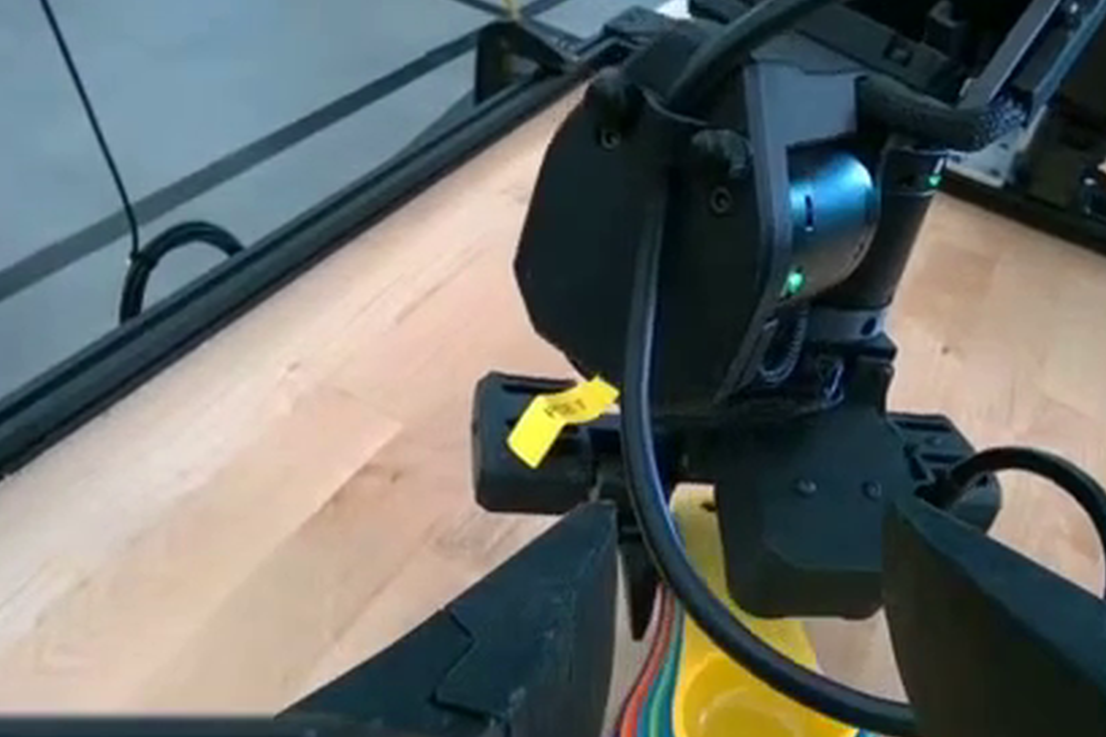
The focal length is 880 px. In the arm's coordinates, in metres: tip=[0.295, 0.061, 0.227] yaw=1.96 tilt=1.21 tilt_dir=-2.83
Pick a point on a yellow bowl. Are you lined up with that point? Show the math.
Yellow bowl: at (760, 730)
Going straight down, the gripper lands: below the image
Error right in the image ≈ 0.046 m
Error up in the image ≈ 0.061 m
Image right, in the arm's axes = (cos(yaw), sin(yaw)) = (cos(1.96), sin(1.96)) = (-0.379, 0.925)
Image up, in the arm's axes = (-sin(yaw), cos(yaw)) = (-0.925, -0.379)
Move = error right × image right + error up × image up = 0.046 × (-0.379, 0.925) + 0.061 × (-0.925, -0.379) = (-0.074, 0.019) m
Target = tip + move = (0.295, 0.061) + (-0.074, 0.019) = (0.221, 0.080) m
Length of the move = √((-0.074)² + 0.019²) = 0.076 m
Lined up (within 0.02 m)? 0.076 ≥ 0.02, so no
